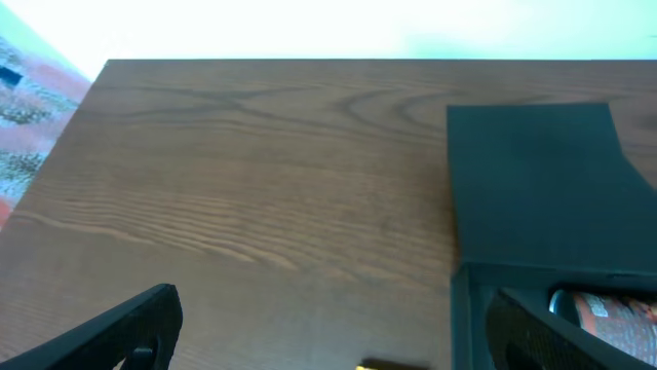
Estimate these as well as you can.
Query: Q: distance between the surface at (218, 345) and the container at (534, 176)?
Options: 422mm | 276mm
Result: 422mm
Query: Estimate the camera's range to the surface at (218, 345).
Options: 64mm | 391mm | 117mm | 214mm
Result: 391mm
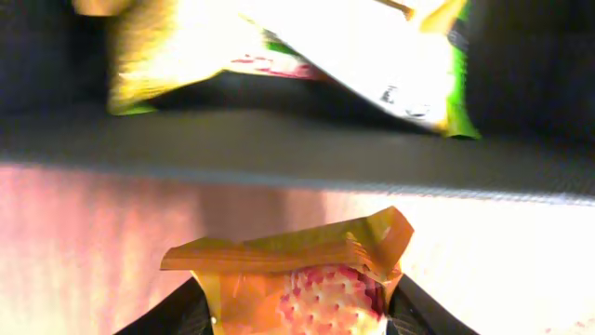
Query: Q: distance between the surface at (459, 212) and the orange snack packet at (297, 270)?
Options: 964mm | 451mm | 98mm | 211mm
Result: 98mm
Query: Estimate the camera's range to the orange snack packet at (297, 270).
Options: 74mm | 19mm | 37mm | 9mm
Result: 74mm
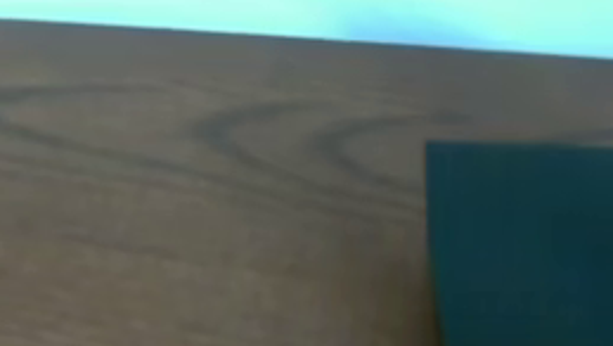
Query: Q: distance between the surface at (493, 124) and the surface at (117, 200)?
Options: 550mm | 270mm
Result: 270mm
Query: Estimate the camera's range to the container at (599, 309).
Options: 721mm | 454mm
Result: 454mm
